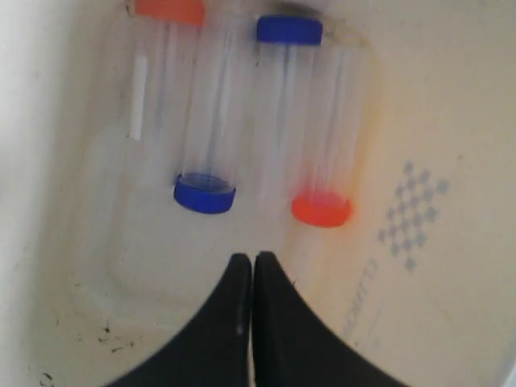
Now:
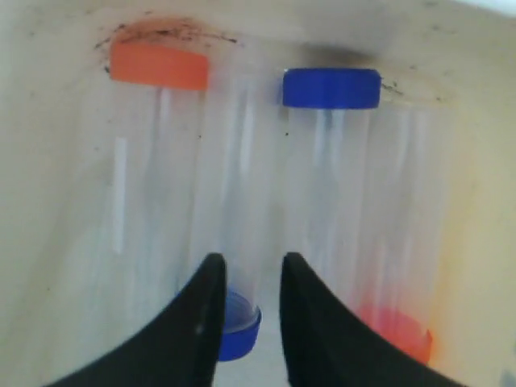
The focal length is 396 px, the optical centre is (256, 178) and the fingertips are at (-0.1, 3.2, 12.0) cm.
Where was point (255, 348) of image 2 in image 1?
[231, 209]
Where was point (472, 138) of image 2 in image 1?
[380, 73]
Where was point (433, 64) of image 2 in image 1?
[358, 19]
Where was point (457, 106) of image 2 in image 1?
[372, 51]
